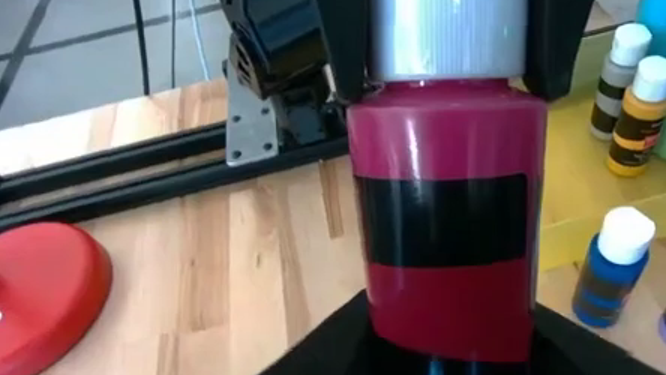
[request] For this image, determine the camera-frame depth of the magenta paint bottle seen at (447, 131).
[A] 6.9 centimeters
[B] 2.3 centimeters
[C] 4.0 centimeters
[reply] A
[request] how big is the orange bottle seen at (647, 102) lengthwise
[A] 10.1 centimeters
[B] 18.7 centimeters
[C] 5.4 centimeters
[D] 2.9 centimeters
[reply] A
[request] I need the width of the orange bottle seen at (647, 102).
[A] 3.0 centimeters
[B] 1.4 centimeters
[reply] A
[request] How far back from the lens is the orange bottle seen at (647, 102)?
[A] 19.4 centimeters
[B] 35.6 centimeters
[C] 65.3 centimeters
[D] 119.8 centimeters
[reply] B
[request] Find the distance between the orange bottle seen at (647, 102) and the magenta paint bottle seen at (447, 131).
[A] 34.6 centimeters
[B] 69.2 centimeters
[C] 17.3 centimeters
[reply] A
